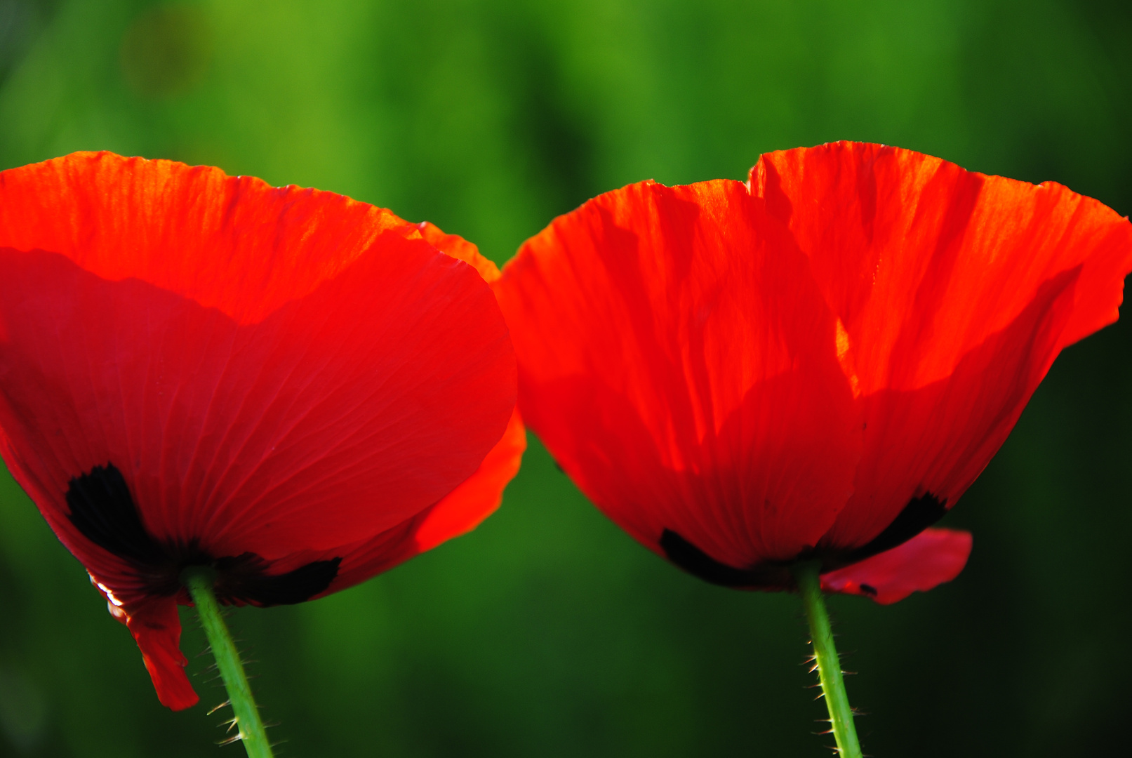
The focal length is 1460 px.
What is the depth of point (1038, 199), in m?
0.141
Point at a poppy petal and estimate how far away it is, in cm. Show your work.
Pixel: (685, 371)
Opposite edges: (576, 212), (807, 547)
Size in the image = sqrt((807 - 576)^2 + (547 - 212)^2) = 407 px
Physical size: about 4.0 cm
Distance = focal length * physical size / size in the image = 1460 * 4.0 / 407 = 14.3 cm
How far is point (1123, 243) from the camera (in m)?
0.145
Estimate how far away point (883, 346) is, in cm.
14.2
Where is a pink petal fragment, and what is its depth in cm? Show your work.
Pixel: (904, 567)
Opposite edges: (822, 589), (970, 547)
Size in the image = sqrt((970 - 822)^2 + (589 - 547)^2) = 154 px
Physical size: about 1.8 cm
Distance = focal length * physical size / size in the image = 1460 * 1.8 / 154 = 17.1 cm
